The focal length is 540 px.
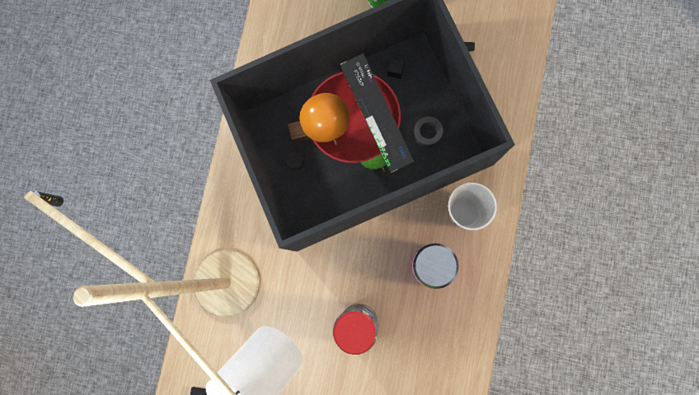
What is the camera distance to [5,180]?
1748 mm

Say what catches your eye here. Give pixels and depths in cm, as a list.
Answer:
- box (377, 113): 81.5 cm
- cup (471, 206): 99.9 cm
- jar (356, 329): 84.2 cm
- cube (297, 132): 100.9 cm

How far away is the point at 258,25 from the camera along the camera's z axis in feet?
3.535

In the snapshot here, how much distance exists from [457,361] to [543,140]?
0.915 meters

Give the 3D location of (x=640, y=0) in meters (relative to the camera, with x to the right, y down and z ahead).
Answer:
(0.901, -0.612, 1.685)

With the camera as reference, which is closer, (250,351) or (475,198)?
(250,351)

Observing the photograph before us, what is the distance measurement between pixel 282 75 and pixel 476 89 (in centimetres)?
34.0

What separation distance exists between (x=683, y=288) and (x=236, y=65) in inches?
54.64

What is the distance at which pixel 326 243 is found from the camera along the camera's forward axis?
1012 mm

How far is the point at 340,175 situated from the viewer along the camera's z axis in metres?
1.024

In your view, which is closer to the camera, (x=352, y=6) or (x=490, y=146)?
(x=490, y=146)

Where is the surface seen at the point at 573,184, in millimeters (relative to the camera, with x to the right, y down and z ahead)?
(669, -38, 1625)

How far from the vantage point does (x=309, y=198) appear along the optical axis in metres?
1.022

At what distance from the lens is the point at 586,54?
1.674m

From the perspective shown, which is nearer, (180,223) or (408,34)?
(408,34)

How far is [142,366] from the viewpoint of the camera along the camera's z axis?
64.63 inches

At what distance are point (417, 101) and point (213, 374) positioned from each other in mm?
643

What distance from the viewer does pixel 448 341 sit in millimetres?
974
